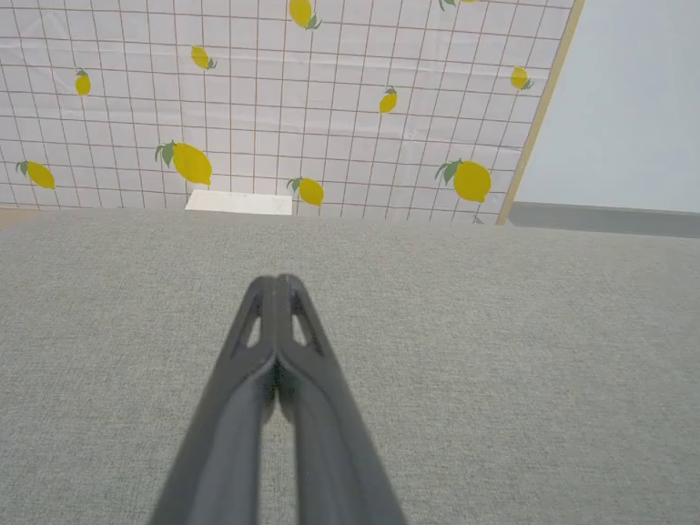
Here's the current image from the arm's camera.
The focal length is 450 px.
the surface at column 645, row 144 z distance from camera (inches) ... 47.4
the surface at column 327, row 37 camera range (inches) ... 31.6
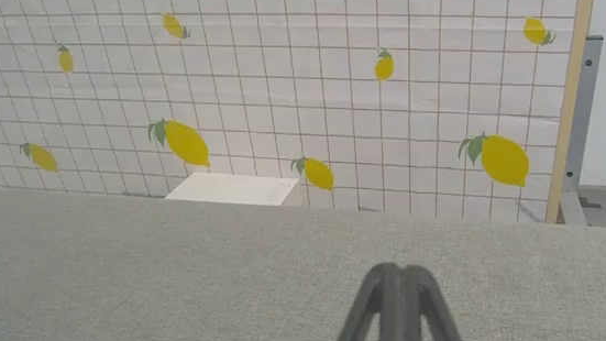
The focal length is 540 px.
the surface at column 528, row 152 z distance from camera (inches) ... 33.9
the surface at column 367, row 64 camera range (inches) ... 35.3
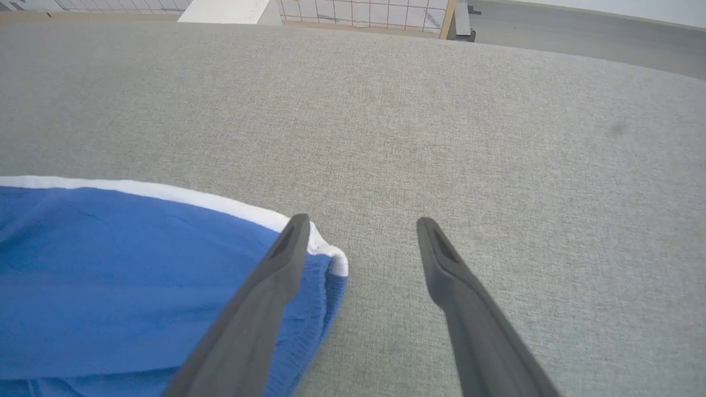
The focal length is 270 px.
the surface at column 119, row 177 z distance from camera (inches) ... 8.1
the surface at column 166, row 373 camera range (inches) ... 5.3
